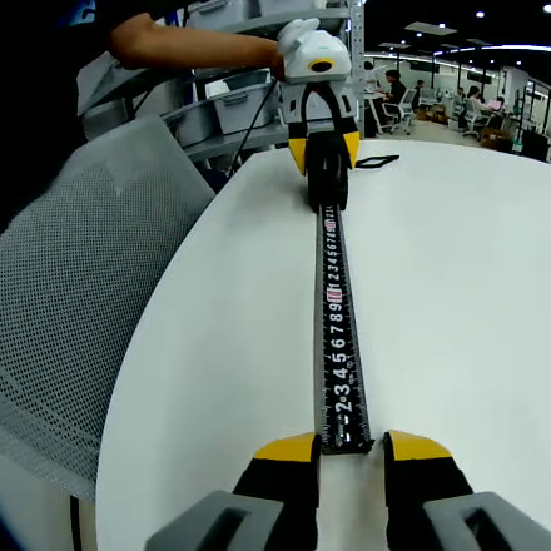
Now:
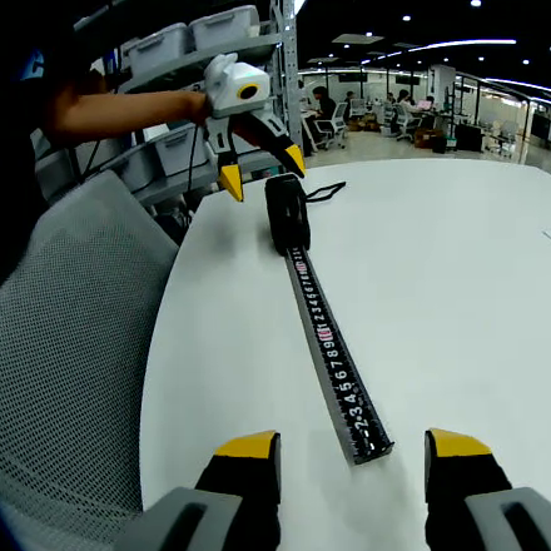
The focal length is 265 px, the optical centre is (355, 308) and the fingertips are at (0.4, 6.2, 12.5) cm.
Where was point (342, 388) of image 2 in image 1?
[334, 359]
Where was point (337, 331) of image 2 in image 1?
[349, 294]
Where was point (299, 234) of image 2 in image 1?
[336, 192]
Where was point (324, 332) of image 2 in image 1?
[335, 293]
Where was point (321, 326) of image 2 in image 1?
[332, 285]
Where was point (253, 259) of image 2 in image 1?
[286, 215]
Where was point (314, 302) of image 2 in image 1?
[333, 260]
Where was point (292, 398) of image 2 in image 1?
[280, 359]
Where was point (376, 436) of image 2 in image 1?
[356, 427]
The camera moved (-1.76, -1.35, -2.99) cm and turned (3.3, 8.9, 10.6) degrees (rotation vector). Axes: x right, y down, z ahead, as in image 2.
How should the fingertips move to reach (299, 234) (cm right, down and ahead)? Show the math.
Match in image 1: (336, 192)
Lens distortion: small
Corrected for the turn = (336, 192) rotated by (-3.3, -8.9, -10.6) degrees = (275, 216)
Disparity in x = 275 - 299 = -24 px
Pixels from centre = 275 - 355 = -80 px
Depth = (focal length * move right - pixels from centre * move ahead) / disparity = (265 * (-1.76) - (-80) * (-2.99)) / (-24) = (-466.4 - 239.2) / (-24) = -705.6 / (-24) = 29.4 cm
Right of the camera: about -6.4 cm
Down from the camera: about -8.6 cm
Offset = (right, down, depth) - fingertips = (-6.4, -8.6, 29.4) - (0.4, 6.2, 12.5) = (-6.8, -14.8, 16.9) cm
Is that point where the fingertips would close? no
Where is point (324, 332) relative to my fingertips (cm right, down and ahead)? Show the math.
Match in image 1: (335, 293)
Lens distortion: small
Corrected for the turn = (335, 293) rotated by (-3.3, -8.9, -10.6) degrees = (292, 316)
Disparity in x = 292 - 324 = -32 px
Pixels from centre = 292 - 355 = -63 px
Depth = (focal length * move right - pixels from centre * move ahead) / disparity = (265 * (-1.76) - (-63) * (-2.99)) / (-32) = (-466.4 - 188.37) / (-32) = -654.77 / (-32) = 20.5 cm
Right of the camera = (x - centre x) * depth / focal length = (324 - 355) * 20.5 / 265 = -2.4 cm
Down from the camera = (y - centre y) * depth / focal length = (332 - 308) * 20.5 / 265 = 1.9 cm
Offset = (right, down, depth) - fingertips = (-2.4, 1.9, 20.5) - (0.4, 6.2, 12.5) = (-2.8, -4.3, 8.0) cm
Is that point where the fingertips would close? no
